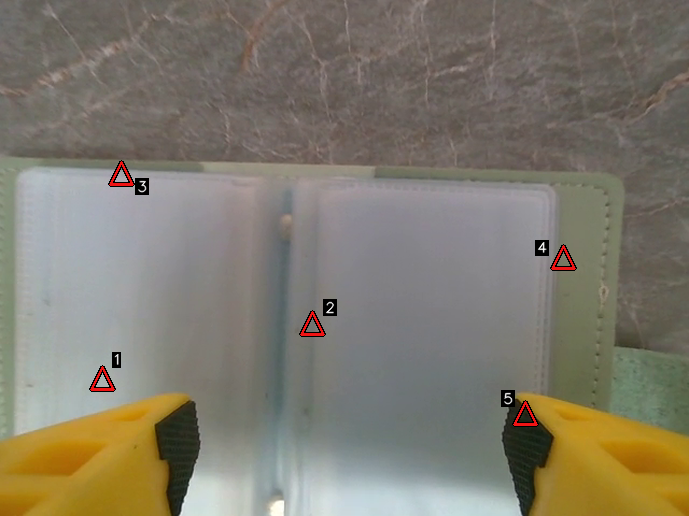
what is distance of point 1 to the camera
10.7 centimeters
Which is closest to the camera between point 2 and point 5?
point 5
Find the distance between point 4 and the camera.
9.7 centimeters
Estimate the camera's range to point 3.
10.5 centimeters
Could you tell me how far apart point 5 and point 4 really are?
3.7 centimeters
